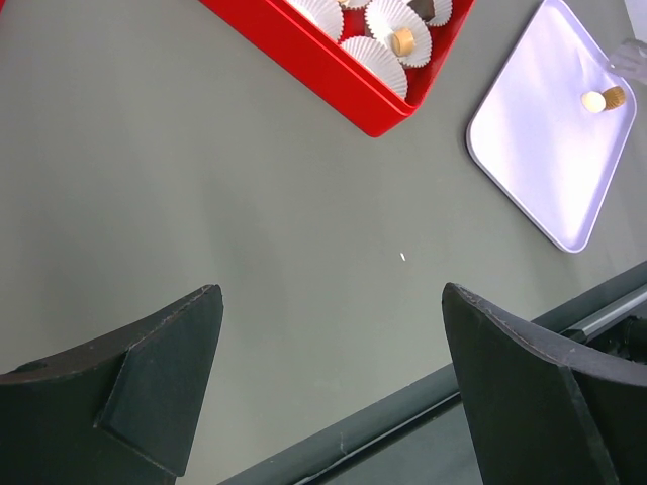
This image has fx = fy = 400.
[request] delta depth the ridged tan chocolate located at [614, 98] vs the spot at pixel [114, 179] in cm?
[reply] 25 cm
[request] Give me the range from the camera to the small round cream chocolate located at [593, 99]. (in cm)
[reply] 54 cm
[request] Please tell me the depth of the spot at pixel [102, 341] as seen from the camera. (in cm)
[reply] 9 cm
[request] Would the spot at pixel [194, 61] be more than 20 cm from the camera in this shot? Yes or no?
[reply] yes
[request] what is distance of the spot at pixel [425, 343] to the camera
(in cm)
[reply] 39 cm
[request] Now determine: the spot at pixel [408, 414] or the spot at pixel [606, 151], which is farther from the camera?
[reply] the spot at pixel [606, 151]
